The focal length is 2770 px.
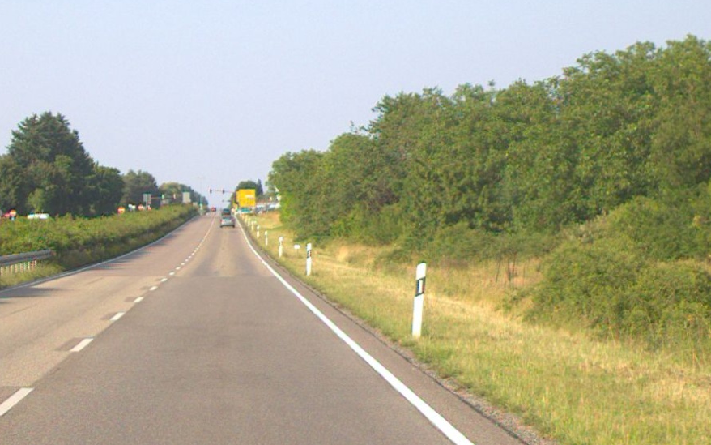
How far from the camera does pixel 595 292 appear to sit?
48.8 meters

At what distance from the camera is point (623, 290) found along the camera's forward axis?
162 ft

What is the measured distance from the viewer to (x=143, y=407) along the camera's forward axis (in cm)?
2391

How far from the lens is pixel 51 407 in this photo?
23763mm

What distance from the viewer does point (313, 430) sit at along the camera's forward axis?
2101cm

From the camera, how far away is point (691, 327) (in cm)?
4144

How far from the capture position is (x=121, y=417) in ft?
74.0

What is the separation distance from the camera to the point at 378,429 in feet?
70.7
